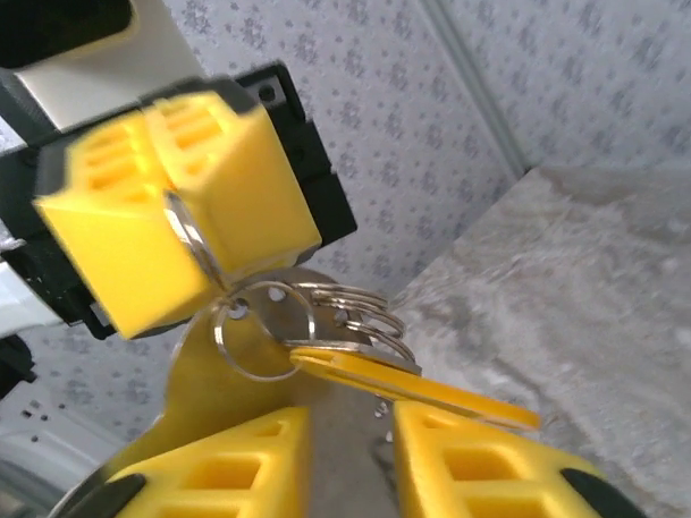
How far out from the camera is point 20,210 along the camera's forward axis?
0.129 meters

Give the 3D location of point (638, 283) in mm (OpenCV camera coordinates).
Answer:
(337, 29, 505)

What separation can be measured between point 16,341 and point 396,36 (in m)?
0.718

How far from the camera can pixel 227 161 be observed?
0.272ft

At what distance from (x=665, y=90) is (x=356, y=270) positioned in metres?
0.536

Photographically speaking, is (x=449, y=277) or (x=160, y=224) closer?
(x=160, y=224)

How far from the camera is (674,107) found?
57.9 cm

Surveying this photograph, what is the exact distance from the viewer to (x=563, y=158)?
811mm

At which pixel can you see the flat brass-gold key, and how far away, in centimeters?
[413,383], 8.4 centimeters

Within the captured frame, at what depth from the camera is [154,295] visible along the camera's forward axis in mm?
84

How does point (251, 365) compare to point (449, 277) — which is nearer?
point (251, 365)

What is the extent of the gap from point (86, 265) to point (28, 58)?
0.074m

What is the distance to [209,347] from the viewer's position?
81 mm

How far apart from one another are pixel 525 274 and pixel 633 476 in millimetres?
315

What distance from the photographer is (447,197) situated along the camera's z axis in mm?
878

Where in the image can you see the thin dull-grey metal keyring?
(197,256)

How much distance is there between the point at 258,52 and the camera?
703 millimetres

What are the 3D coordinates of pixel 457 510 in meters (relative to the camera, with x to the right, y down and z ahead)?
(0.014, 0.032, 0.056)

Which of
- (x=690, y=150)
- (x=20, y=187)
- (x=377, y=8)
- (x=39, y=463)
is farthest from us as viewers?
(x=377, y=8)
